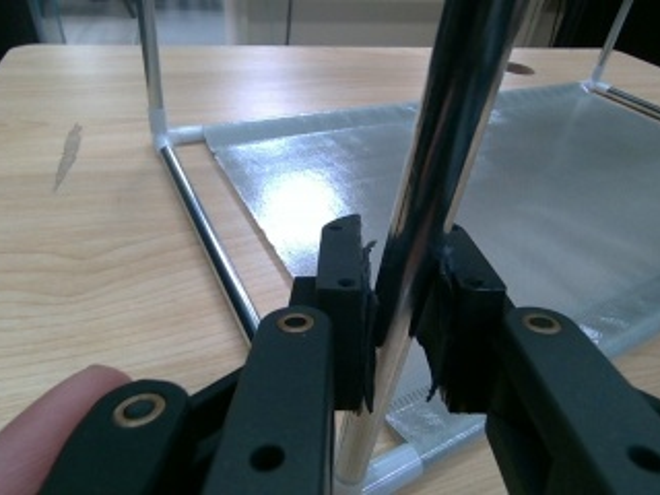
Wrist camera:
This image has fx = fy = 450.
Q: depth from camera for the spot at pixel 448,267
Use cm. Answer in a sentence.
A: In camera coordinates, the spot at pixel 448,267 has a depth of 8.4 cm.
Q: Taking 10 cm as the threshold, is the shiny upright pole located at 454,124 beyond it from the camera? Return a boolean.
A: False
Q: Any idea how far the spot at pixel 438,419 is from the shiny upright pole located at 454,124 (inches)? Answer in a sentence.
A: As the crow flies, the spot at pixel 438,419 to the shiny upright pole located at 454,124 is 5.2 in.
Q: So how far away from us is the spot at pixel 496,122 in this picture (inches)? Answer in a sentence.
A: The camera is separated from the spot at pixel 496,122 by 15.7 in.
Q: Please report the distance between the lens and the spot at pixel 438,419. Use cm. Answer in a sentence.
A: Seen from the camera, the spot at pixel 438,419 lies at a depth of 16.9 cm.
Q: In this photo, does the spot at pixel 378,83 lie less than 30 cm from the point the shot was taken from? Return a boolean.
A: False
